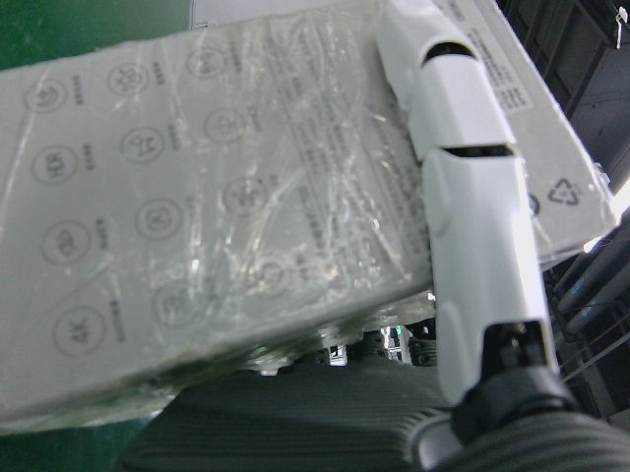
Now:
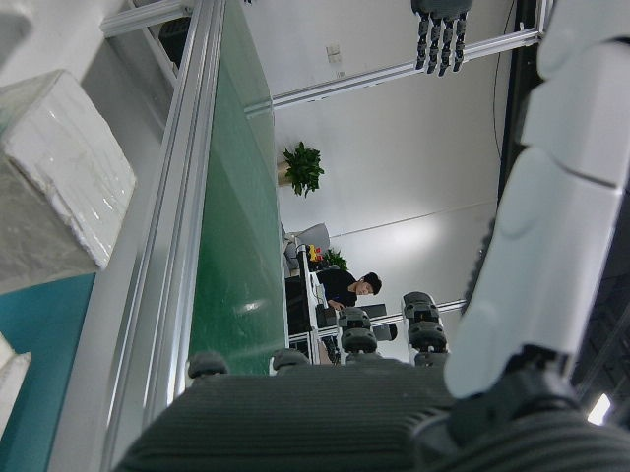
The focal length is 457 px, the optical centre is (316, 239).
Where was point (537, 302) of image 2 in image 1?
moved
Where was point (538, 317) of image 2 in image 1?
moved
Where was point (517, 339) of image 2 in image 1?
moved
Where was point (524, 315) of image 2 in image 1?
moved
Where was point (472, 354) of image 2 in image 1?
moved
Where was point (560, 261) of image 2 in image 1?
moved
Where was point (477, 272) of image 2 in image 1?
on the gripper
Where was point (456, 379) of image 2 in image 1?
moved
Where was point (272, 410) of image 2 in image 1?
on the gripper
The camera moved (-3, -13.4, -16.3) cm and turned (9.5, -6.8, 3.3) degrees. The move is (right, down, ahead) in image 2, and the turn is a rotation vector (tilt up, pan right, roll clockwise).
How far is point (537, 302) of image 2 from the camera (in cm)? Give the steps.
Match in image 1: it moved, so can't triangulate
Estimated depth ≈ 10.1 cm
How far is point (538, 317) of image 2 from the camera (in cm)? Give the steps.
Match in image 1: it moved, so can't triangulate
Estimated depth ≈ 10.0 cm
